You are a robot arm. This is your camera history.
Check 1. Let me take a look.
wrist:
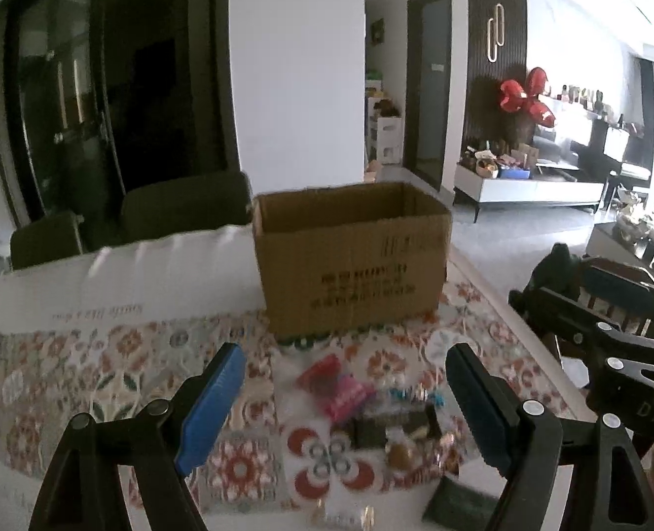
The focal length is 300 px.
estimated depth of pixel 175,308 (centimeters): 44.7
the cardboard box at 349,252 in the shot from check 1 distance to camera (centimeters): 32.7
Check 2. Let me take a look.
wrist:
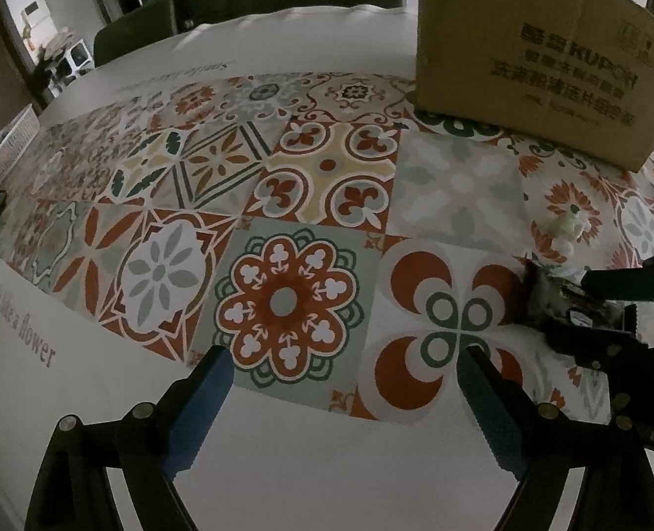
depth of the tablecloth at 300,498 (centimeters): 11.1
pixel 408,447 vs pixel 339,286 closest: pixel 408,447
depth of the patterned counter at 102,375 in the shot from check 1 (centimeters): 32.8
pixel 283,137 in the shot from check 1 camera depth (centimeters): 128.3
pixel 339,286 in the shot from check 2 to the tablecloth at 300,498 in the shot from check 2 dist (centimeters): 11.0
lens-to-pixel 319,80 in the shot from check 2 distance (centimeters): 25.8
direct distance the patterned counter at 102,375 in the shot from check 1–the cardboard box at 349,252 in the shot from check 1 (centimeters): 38.9
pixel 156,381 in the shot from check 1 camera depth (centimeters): 33.0
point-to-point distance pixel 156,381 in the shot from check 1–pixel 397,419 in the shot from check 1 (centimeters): 29.9
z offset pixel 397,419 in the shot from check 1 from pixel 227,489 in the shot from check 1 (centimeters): 5.4
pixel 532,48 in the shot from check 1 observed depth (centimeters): 171.0
